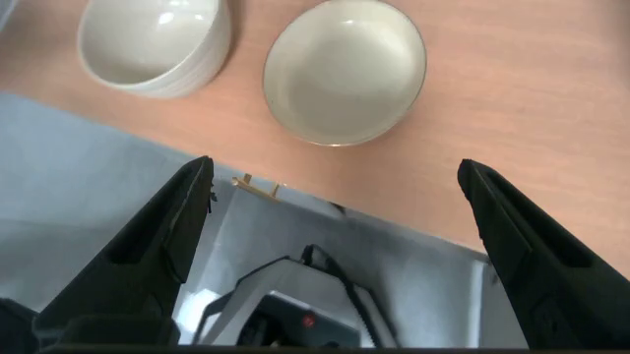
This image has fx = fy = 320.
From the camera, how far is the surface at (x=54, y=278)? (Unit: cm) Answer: Roughly 62.1 centimeters.
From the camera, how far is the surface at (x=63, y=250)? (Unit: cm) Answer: It's 61.8 centimeters away.
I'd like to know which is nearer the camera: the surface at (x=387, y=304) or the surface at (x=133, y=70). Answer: Going with the surface at (x=133, y=70).
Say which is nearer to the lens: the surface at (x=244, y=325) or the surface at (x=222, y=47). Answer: The surface at (x=222, y=47), by the look of it.
